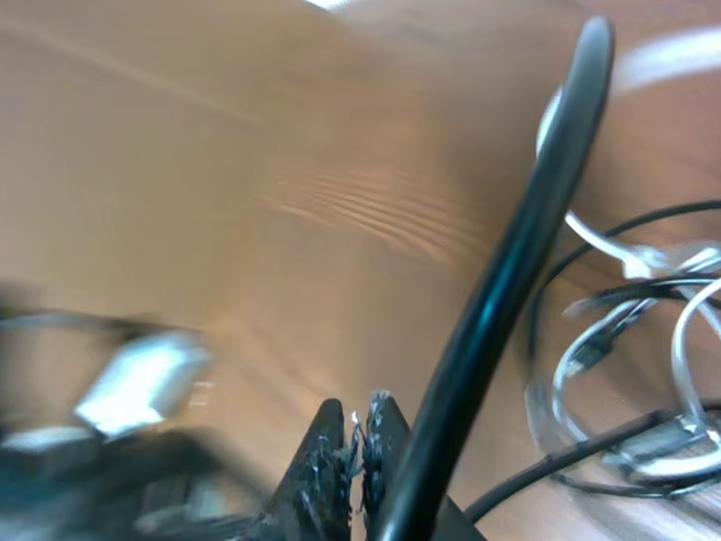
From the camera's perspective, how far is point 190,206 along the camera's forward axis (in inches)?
31.96

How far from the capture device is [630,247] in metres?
0.314

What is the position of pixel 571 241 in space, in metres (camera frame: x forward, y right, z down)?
(0.347, 0.148, -0.021)

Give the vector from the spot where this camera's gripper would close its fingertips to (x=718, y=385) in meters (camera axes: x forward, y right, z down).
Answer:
(0.168, 0.194, 0.027)

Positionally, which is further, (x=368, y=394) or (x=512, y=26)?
(x=368, y=394)

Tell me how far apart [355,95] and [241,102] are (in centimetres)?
27.8

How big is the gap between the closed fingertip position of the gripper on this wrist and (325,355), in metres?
0.481

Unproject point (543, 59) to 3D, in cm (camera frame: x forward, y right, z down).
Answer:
(39.7, 14.8, -17.1)

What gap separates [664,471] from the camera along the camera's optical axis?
0.903 feet

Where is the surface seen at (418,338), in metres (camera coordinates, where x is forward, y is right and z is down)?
(0.452, 0.053, 0.063)

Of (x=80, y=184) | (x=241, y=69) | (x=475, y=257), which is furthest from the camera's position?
(x=241, y=69)

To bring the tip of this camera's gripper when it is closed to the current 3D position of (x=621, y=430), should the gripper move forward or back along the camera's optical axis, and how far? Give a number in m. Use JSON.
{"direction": "forward", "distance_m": 0.203}

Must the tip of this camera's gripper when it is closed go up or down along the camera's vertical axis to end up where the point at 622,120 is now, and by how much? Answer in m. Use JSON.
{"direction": "up", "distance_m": 0.135}

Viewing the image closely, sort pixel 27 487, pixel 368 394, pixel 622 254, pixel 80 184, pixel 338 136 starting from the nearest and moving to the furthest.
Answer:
pixel 27 487, pixel 622 254, pixel 368 394, pixel 338 136, pixel 80 184

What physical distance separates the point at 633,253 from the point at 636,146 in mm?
72

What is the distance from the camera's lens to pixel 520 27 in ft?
1.385

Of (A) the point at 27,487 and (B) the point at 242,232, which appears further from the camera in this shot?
(B) the point at 242,232

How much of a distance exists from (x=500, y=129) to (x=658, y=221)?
160 millimetres

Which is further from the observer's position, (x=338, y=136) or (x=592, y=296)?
(x=338, y=136)

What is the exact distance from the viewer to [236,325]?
2.623 feet

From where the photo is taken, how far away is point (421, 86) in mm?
521

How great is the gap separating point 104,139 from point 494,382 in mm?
667

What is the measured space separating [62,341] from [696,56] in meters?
0.854

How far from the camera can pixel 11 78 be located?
25.53 inches

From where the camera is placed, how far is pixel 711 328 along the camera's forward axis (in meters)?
0.270

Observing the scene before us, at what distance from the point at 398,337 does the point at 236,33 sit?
602mm

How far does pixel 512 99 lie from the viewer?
16.33 inches
